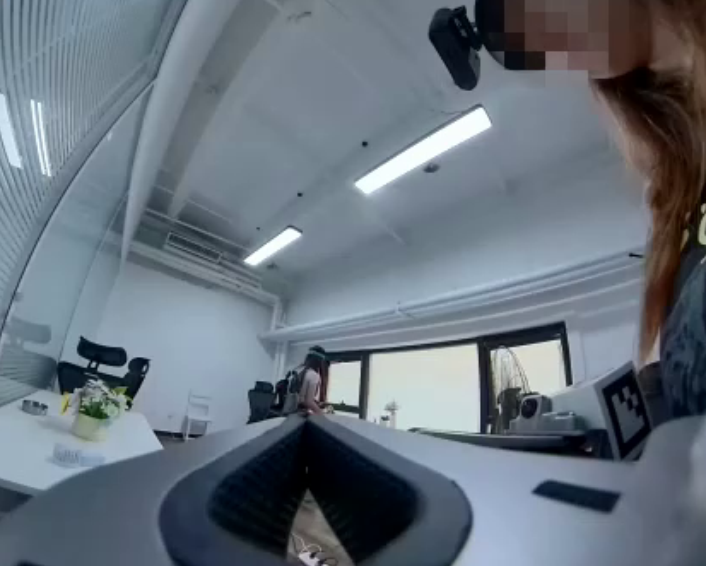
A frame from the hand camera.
depth from camera for pixel (313, 94)
Answer:
approx. 1.96 m
Which one is more distant from the lens: pixel (332, 70) or pixel (154, 418)?
Answer:
pixel (154, 418)
From where this photo was taken, how far away is pixel (402, 313)?
Answer:
approx. 2.82 m
How far does pixel (96, 336) sit from pixel (313, 94)?
Answer:
approx. 4.06 m
Estimate the camera's range to pixel (274, 252).
Answer:
approx. 3.24 m
